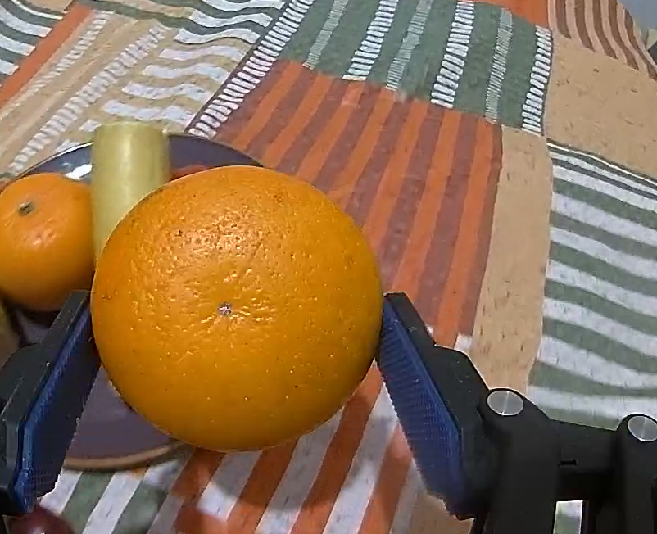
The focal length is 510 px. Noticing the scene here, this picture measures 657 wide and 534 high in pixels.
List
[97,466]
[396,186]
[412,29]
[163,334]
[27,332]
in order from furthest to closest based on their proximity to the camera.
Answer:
[412,29]
[396,186]
[27,332]
[97,466]
[163,334]

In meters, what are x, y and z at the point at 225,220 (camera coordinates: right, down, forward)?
(-0.021, -0.009, 0.102)

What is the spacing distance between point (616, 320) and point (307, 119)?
224 millimetres

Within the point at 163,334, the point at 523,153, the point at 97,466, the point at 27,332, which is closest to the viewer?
the point at 163,334

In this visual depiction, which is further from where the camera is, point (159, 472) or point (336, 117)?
point (336, 117)

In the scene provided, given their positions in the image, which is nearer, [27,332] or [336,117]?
[27,332]

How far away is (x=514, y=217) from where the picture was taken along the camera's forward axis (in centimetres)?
26.9

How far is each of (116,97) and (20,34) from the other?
149 millimetres

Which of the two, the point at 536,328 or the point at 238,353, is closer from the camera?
the point at 238,353

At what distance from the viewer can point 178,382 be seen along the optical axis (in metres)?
0.095

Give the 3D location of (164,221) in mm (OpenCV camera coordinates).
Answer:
(-34, -9, 103)

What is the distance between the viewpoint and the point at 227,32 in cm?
35.4

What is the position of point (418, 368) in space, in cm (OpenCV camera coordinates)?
(1.8, 2.0, 9.6)

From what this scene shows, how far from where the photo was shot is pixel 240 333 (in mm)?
96

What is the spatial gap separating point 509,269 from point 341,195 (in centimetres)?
9.8

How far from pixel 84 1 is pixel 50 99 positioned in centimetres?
13.1

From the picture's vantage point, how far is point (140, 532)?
16.5 centimetres

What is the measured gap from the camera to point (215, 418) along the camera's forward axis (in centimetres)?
9.8

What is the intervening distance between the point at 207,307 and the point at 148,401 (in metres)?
0.025

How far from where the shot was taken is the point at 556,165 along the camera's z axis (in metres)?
0.295

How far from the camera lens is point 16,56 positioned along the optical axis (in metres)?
0.343

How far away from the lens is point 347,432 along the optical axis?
0.204m

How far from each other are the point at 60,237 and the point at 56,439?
13.9cm
